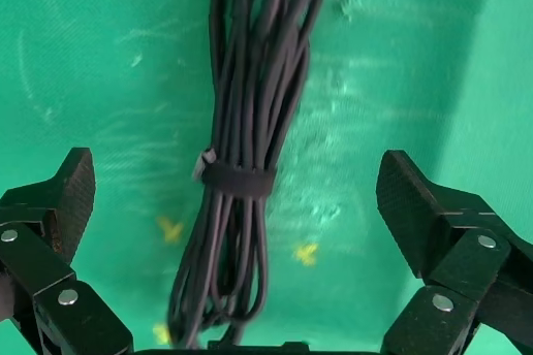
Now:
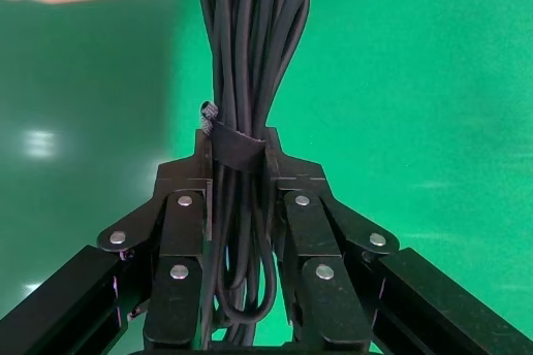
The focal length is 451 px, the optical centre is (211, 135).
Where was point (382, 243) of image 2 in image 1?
on the gripper
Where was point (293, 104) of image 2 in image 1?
out of view
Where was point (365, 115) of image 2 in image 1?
[32, 132]
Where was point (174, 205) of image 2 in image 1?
on the gripper
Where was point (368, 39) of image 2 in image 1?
[23, 16]
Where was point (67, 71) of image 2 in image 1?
out of view
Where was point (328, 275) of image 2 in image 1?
on the gripper
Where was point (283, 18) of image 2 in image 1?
moved
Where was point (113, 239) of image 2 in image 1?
on the gripper
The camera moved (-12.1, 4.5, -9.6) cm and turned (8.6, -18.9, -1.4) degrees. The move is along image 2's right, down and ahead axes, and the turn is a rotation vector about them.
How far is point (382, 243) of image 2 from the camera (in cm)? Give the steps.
In image 1: it moves with the camera, so can't triangulate
Estimated depth ~ 10.7 cm
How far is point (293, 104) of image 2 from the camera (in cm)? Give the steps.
In image 1: out of view, so can't triangulate
Estimated depth ~ 34.0 cm
